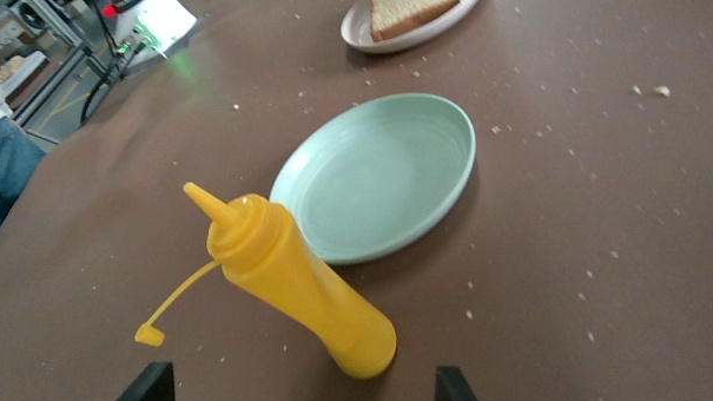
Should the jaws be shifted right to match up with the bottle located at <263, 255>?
No

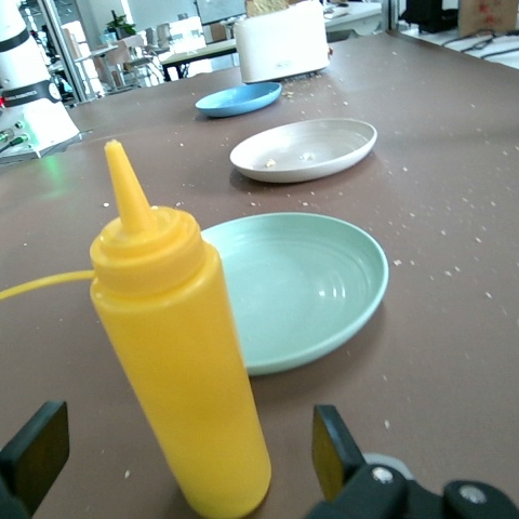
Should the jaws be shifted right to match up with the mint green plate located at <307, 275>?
Yes

